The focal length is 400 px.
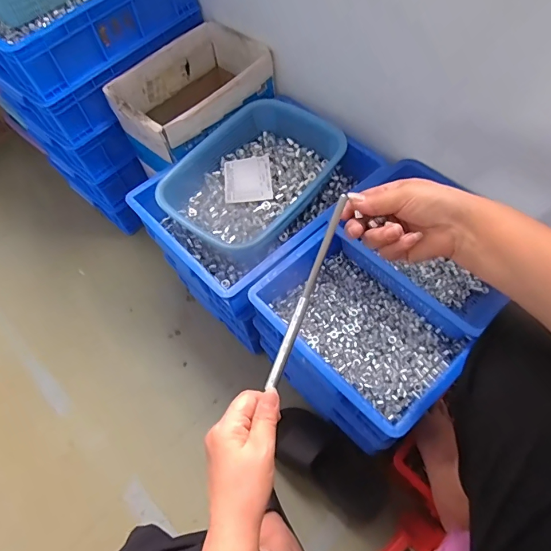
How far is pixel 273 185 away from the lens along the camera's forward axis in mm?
787

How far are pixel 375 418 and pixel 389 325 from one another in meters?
0.19

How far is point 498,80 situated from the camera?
56.5 cm

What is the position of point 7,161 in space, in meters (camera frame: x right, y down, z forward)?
(-0.904, -0.384, 1.367)

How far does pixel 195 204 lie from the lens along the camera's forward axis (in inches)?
31.59

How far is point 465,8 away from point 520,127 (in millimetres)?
184

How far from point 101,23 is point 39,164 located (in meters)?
0.83

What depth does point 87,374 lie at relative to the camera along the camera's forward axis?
2.994 ft

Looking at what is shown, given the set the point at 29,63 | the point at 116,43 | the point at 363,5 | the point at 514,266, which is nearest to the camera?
the point at 514,266

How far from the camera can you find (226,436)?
14.31 inches

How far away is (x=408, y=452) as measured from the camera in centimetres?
67.0

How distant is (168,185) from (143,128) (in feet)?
0.40

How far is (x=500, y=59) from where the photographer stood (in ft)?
1.78

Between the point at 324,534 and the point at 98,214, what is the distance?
0.99 metres

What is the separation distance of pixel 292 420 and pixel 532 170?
1.983 ft

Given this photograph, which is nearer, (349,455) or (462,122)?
(462,122)

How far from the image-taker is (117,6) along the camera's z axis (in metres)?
0.76

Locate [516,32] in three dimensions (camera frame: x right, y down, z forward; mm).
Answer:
(300, -302, 504)

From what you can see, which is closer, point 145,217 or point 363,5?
point 363,5

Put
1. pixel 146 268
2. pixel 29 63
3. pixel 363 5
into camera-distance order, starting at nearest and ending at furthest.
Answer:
1. pixel 363 5
2. pixel 29 63
3. pixel 146 268

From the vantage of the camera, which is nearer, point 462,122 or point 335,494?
point 462,122

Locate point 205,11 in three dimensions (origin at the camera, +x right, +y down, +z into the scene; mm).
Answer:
(-153, -582, 891)

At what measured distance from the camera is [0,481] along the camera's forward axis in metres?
0.80
